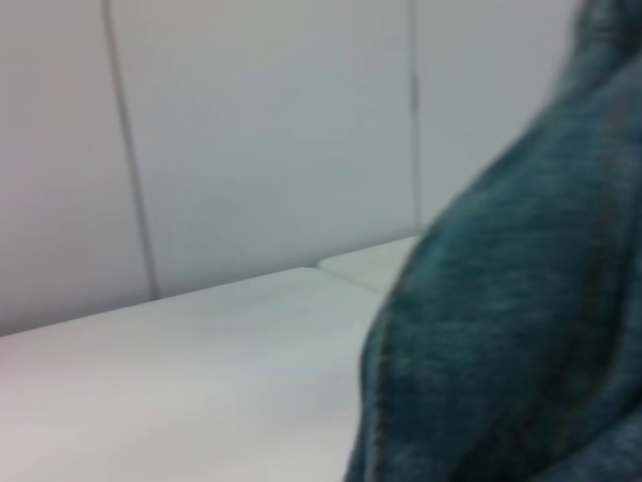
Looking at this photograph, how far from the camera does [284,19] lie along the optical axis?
0.653m

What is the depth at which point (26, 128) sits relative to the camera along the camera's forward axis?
547mm

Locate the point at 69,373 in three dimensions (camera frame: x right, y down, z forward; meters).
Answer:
(-0.209, 0.106, 0.498)

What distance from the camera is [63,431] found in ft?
1.344

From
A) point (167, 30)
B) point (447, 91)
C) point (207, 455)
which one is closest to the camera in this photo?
point (207, 455)

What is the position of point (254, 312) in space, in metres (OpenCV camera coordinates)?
(-0.074, 0.071, 0.613)

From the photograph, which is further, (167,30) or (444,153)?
(444,153)

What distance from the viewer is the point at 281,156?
2.261 ft

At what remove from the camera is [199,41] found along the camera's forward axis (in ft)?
2.003

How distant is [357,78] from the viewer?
0.718m

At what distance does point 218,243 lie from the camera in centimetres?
67.5

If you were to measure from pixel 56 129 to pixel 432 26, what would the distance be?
1.491 ft

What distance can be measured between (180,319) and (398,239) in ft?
1.091

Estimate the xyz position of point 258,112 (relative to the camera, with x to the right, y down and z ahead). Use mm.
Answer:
(-75, -141, 662)

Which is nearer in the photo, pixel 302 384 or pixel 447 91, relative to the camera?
pixel 302 384

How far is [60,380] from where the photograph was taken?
19.14 inches

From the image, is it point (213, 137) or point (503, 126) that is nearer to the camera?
point (213, 137)

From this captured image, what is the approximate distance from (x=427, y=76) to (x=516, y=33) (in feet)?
0.519

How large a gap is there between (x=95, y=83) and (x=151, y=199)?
0.398ft

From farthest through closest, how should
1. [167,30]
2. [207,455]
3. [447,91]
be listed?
[447,91]
[167,30]
[207,455]

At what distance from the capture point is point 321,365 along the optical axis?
1.600ft

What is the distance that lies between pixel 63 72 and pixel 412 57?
0.402 m

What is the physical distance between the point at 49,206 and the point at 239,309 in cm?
20.4
